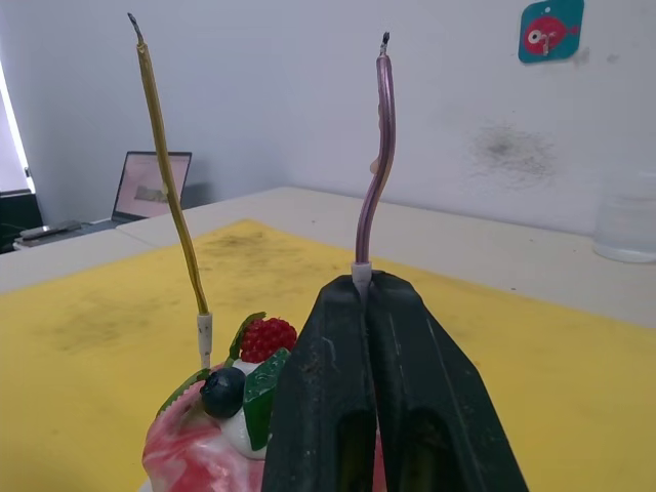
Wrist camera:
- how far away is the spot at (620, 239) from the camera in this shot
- Roughly 45.4 centimetres.
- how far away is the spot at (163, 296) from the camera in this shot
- Roughly 36.1 centimetres.
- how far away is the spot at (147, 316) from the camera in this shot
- Roughly 32.7 centimetres.
